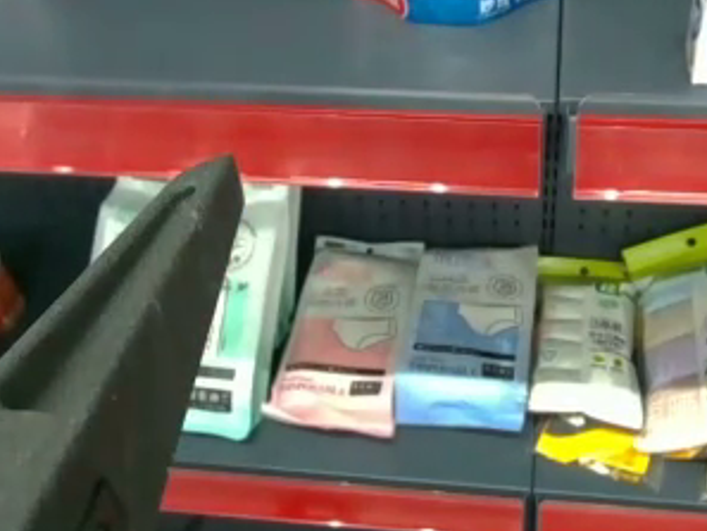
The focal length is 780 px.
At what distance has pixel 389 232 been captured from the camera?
0.85 m

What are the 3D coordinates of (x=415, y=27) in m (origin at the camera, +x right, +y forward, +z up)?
(0.032, 0.412, 0.127)

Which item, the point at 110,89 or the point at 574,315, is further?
the point at 574,315

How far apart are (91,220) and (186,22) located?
1.791 ft

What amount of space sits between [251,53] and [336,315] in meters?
0.41

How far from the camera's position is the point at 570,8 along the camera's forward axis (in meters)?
0.41

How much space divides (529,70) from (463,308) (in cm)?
41.1

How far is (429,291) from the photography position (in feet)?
2.55

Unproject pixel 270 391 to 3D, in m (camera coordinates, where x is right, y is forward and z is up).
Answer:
(-0.074, 0.769, -0.115)

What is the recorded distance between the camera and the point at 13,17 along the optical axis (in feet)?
1.52

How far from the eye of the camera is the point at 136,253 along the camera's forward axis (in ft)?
0.36

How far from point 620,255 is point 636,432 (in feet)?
0.67

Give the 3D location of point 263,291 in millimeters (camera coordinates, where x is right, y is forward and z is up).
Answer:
(-80, 750, -21)

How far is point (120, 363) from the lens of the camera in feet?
0.31

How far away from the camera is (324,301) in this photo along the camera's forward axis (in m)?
0.79

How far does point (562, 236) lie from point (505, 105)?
48.1 centimetres

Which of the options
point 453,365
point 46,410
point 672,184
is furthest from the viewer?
point 453,365

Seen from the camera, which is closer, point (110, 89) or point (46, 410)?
point (46, 410)

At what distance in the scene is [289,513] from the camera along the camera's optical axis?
750mm

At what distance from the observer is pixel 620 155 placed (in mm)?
341

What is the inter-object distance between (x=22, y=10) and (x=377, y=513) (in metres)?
0.49

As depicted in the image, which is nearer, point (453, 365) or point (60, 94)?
point (60, 94)

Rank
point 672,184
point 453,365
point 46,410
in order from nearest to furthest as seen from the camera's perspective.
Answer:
point 46,410, point 672,184, point 453,365
